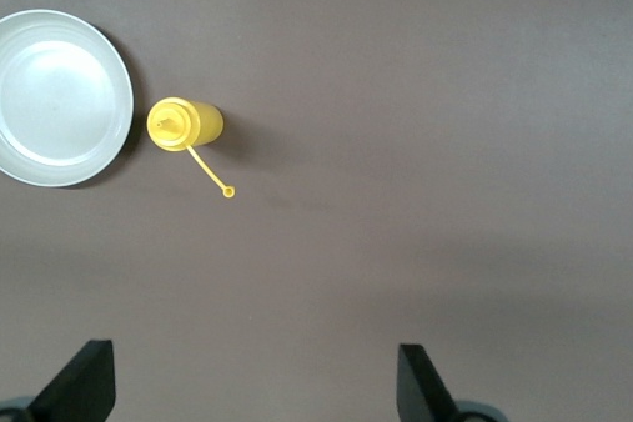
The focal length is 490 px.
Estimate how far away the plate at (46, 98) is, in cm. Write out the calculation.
Physical span ~ 19.8 cm
Opposite edges: (46, 10), (46, 185)
Span in the image = 185 - 10 = 175 px
Depth = focal length * physical span / span in the image = 490 * 19.8 / 175 = 55.4 cm
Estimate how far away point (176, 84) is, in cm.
56.3
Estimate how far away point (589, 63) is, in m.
0.55
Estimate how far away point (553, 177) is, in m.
0.57
